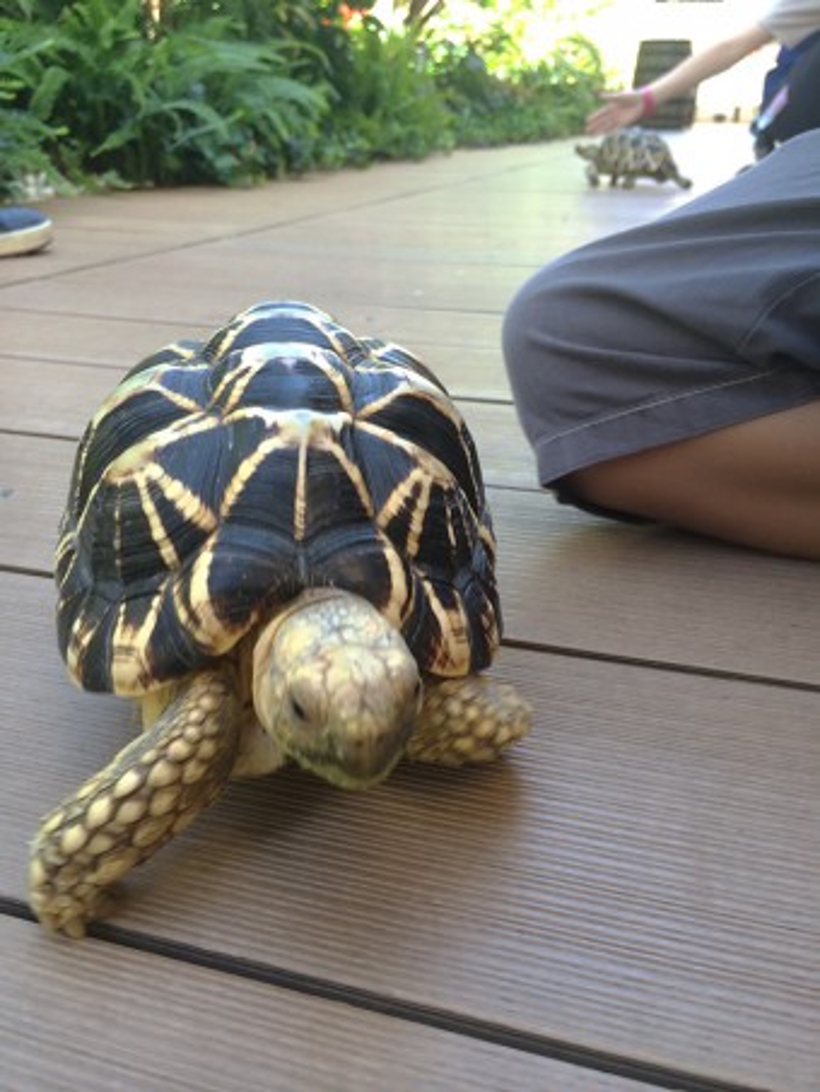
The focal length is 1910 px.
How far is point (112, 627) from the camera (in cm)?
70.8
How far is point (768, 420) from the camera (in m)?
0.86
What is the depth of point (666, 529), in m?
0.91
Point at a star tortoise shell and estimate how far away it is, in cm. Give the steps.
Position in the image: (271, 505)
Edges: (59, 543), (478, 466)
Size in the image = sqrt((478 - 59)^2 + (543 - 466)^2) = 426 px
Physical size ≈ 16.0 cm
Distance = focal length * physical size / size in the image = 1910 * 16.0 / 426 = 71.7 cm
